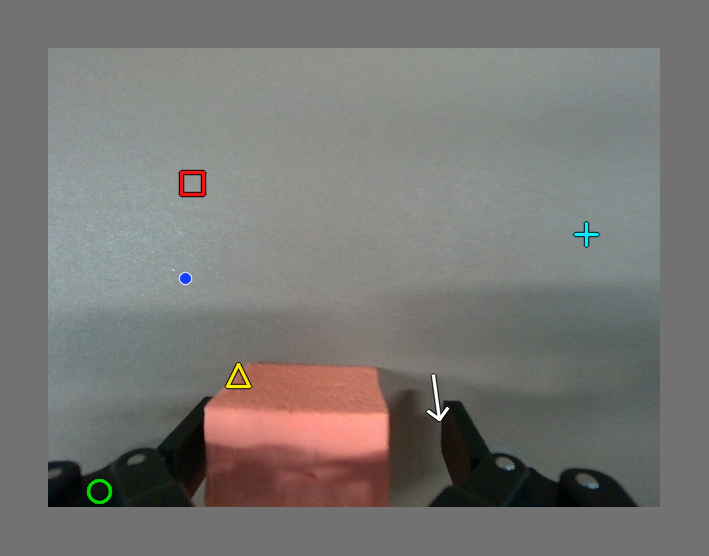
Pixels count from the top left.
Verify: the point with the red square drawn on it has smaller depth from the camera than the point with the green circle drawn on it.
no
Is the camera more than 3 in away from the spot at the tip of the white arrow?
yes
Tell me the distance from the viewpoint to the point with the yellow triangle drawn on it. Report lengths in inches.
approximately 5.7 in
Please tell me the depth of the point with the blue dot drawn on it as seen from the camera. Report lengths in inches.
approximately 6.4 in
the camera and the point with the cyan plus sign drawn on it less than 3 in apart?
no
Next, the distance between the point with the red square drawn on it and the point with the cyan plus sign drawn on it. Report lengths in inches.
approximately 6.9 in
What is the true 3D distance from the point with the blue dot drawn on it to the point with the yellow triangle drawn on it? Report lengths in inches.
approximately 2.0 in
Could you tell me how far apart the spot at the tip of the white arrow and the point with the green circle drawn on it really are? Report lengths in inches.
approximately 4.9 in
